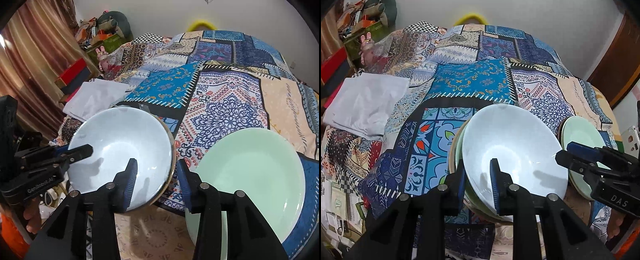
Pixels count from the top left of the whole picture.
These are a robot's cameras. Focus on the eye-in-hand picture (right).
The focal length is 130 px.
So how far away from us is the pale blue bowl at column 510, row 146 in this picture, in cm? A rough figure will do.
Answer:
Estimated at 15 centimetres.
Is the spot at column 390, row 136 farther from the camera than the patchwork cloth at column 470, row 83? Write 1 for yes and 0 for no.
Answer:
0
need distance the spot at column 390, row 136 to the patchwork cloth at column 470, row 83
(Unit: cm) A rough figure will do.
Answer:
20 centimetres
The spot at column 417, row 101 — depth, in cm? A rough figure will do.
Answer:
That's 29 centimetres.
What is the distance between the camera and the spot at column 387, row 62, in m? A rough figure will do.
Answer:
0.51 metres or so.
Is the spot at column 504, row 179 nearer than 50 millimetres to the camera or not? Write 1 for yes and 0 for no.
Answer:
0
